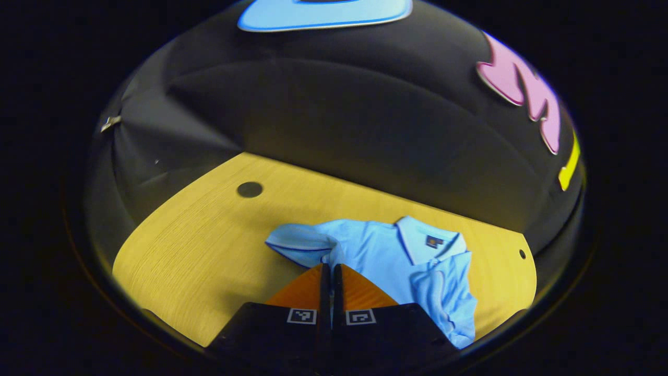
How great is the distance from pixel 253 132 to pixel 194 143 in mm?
198

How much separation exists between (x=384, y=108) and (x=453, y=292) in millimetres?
335

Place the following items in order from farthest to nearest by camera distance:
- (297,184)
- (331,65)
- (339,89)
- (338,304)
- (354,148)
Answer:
(297,184) > (354,148) > (339,89) > (331,65) > (338,304)

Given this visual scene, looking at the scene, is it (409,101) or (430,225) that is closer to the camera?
(409,101)

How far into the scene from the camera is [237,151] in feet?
1.274

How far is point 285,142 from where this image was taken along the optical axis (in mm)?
315

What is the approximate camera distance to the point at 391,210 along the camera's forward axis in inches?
12.42

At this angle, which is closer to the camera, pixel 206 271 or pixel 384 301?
pixel 384 301

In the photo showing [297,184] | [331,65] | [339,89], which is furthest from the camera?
[297,184]

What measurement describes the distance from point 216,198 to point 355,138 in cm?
27.5

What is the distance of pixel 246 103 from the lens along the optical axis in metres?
0.244

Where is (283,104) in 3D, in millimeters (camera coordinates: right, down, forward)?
(-85, -169, 239)

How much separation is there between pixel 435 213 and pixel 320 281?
32.9 cm

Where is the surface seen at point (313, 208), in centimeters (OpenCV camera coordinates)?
(-3.3, 3.3, 28.1)

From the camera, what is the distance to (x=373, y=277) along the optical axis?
19.5 cm

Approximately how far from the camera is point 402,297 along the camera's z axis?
16.8cm

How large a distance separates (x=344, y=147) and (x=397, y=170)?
4.41 inches

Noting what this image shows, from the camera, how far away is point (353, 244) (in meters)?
0.235

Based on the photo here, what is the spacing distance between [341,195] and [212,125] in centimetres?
36.7

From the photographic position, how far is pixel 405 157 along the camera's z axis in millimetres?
270

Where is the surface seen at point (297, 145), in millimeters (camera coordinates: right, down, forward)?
(-71, -103, 317)

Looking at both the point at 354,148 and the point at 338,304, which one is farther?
the point at 354,148

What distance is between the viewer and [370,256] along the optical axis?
0.223 m
